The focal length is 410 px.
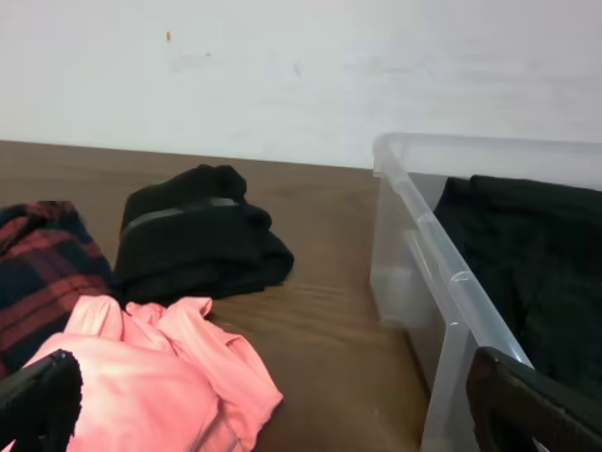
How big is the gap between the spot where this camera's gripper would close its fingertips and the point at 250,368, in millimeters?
172

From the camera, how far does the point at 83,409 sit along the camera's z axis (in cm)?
20.2

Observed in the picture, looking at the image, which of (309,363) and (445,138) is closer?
(309,363)

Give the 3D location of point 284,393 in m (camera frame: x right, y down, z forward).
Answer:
(-0.012, 0.115, 0.279)

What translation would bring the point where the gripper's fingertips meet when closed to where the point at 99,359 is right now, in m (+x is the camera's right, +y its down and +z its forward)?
(-0.106, 0.043, 0.128)

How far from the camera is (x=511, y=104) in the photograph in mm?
560

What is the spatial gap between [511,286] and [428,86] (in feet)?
1.116

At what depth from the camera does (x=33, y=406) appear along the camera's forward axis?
0.247 ft

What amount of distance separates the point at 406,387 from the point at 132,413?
7.36 inches

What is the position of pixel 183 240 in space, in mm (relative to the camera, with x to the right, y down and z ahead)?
(-102, 12, 344)

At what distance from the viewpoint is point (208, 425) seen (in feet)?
0.696

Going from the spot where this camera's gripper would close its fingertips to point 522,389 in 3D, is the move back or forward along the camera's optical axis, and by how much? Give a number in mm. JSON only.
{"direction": "back", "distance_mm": 20}

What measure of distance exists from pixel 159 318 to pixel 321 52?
1.321 feet

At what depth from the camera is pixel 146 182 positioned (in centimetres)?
52.0

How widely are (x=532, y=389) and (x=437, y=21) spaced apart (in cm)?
53.5

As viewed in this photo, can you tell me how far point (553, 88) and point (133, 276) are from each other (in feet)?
1.827

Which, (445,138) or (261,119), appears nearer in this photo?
(445,138)

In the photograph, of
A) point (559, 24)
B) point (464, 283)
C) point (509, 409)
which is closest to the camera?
point (509, 409)

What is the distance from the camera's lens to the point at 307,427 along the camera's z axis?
26.0 centimetres

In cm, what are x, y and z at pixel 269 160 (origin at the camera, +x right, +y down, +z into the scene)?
(-5.0, -9.9, 61.1)

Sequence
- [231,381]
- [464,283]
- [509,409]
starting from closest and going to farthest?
1. [509,409]
2. [464,283]
3. [231,381]

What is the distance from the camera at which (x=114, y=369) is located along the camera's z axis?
0.219 m

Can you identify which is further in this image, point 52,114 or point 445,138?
point 52,114

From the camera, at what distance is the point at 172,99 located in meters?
0.568

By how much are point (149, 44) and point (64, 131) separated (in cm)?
19.8

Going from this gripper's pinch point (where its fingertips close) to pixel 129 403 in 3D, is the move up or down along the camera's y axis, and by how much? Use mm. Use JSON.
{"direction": "down", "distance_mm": 59}

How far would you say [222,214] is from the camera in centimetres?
37.2
